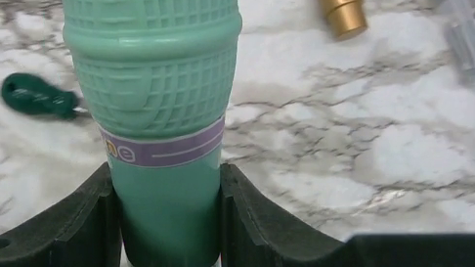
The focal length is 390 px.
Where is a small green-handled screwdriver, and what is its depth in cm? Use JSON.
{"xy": [27, 95], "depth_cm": 29.8}
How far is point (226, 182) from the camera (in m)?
0.12
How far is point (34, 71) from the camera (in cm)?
33.5
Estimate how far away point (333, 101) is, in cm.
30.2
